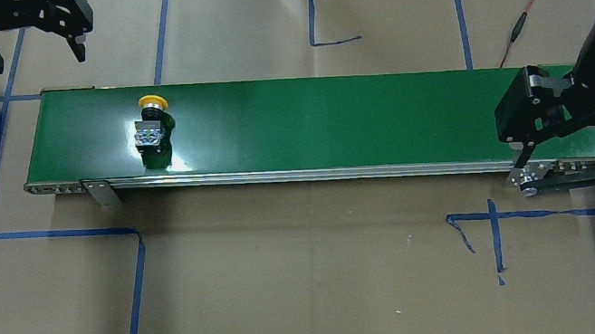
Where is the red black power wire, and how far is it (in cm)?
(518, 27), 100.3 cm
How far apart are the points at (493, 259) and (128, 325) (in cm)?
49.5
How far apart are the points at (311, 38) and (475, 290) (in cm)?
48.5
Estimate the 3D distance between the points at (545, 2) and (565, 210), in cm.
38.2
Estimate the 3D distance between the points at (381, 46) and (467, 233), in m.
0.342
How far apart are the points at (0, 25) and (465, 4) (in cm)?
71.5
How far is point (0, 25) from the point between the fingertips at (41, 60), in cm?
7.0
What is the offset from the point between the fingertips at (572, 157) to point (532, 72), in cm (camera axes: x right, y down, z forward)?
-6.6, -4.8, -8.9
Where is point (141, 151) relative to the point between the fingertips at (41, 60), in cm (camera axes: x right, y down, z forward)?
7.1, 8.1, 16.0
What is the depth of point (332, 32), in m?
1.028
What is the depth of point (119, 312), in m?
0.846
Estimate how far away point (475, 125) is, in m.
0.855
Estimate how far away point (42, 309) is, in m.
0.861
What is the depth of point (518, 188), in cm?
88.0
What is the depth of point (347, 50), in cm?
100.4
